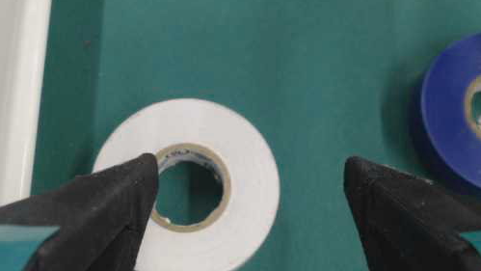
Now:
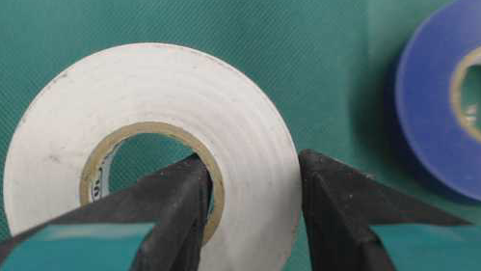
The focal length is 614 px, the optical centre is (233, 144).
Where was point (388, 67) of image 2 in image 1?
[413, 87]
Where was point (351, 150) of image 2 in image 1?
[382, 152]
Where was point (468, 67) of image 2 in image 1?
[477, 93]
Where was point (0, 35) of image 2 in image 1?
[107, 47]
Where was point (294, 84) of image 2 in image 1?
[337, 98]
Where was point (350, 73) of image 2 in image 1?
[382, 93]
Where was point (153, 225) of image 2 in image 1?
on the gripper
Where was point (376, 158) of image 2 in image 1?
[402, 160]
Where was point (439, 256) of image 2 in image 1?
on the gripper
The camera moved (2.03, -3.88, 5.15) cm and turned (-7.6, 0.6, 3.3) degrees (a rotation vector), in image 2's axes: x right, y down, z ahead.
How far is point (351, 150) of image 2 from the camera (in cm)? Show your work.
Match in image 1: (382, 152)
Lens distortion: small
Without the rotation = (382, 152) rotated by (7.6, -0.6, -3.3) degrees = (374, 62)
Parallax in y = 62 − 150 = -88 px
Pixels from centre = 62 − 144 = -82 px
Depth = (focal length × move down − pixels from centre × move ahead) / parallax = (614 × (-3.88) − (-82) × 5.15) / (-88) = (-2382.32 − (-422.3)) / (-88) = -1960.02 / (-88) = 22.3 cm
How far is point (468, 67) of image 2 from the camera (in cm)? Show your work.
Match in image 1: (477, 93)
Lens distortion: small
Without the rotation = (477, 93) rotated by (7.6, -0.6, -3.3) degrees = (469, -4)
Parallax in y = -4 − 67 = -71 px
Pixels from centre = -4 − 144 = -148 px
Depth = (focal length × move down − pixels from centre × move ahead) / parallax = (614 × (-3.88) − (-148) × 5.15) / (-71) = (-2382.32 − (-762.2)) / (-71) = -1620.12 / (-71) = 22.8 cm
